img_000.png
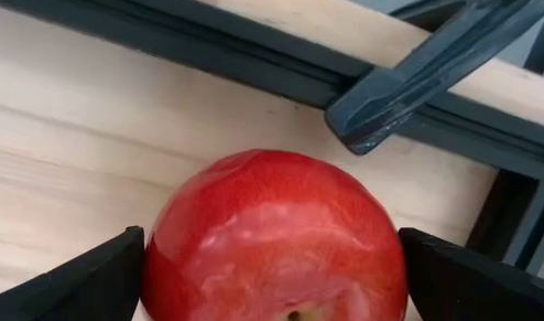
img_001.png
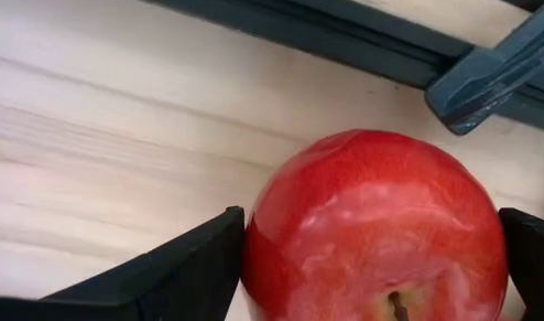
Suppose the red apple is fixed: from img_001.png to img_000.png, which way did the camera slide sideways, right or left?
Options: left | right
right
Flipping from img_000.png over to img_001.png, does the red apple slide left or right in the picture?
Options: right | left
right
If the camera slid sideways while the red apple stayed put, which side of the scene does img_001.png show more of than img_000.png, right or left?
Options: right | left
left
